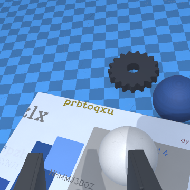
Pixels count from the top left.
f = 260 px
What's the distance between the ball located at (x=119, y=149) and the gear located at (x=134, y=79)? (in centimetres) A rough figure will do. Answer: 12 centimetres
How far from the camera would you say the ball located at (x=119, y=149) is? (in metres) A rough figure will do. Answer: 0.17 metres
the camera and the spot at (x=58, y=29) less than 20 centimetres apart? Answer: no
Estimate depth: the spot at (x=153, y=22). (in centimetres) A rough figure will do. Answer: 35 centimetres
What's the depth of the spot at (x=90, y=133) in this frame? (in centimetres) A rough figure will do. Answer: 23 centimetres
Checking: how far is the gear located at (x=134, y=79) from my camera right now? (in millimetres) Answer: 279 millimetres
